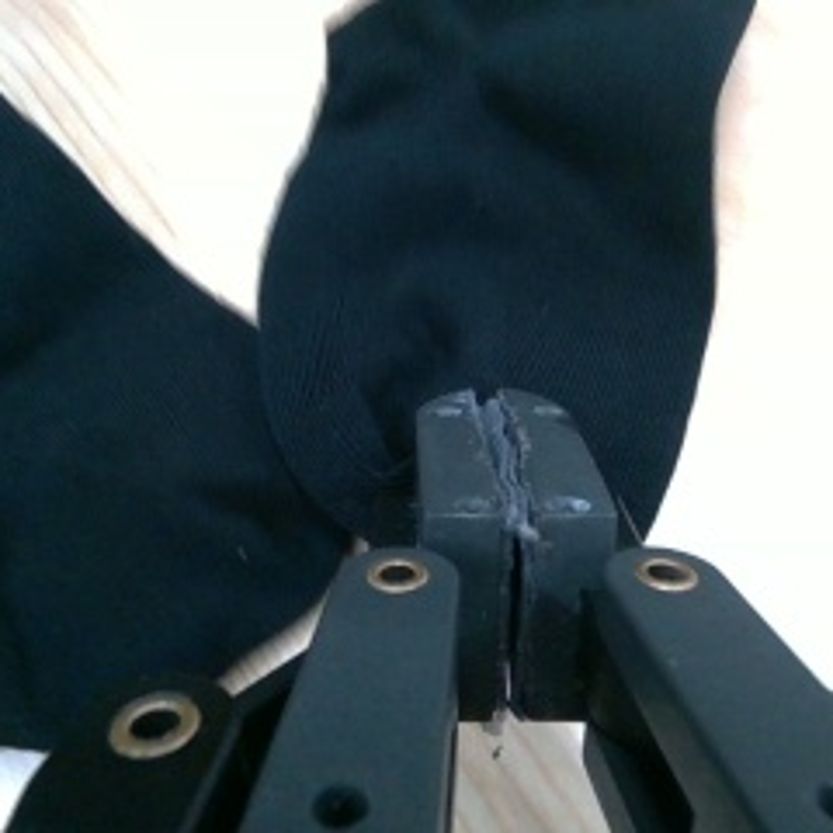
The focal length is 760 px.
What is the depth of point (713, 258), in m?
0.137
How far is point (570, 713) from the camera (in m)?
0.080
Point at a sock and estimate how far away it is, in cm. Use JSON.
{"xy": [491, 258], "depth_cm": 12.9}
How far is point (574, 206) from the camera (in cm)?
13.7
